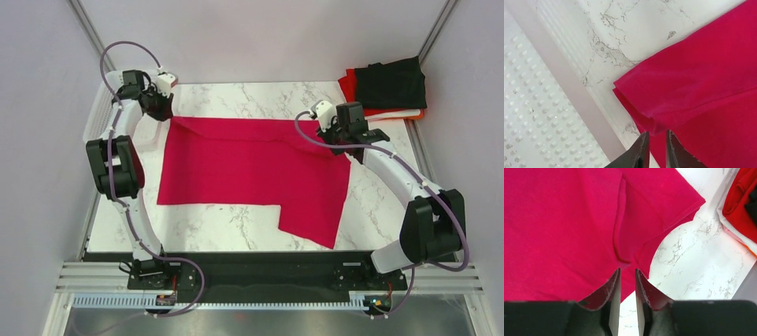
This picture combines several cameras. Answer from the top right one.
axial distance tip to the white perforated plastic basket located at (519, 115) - 3 in.
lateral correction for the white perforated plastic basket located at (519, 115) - Left.
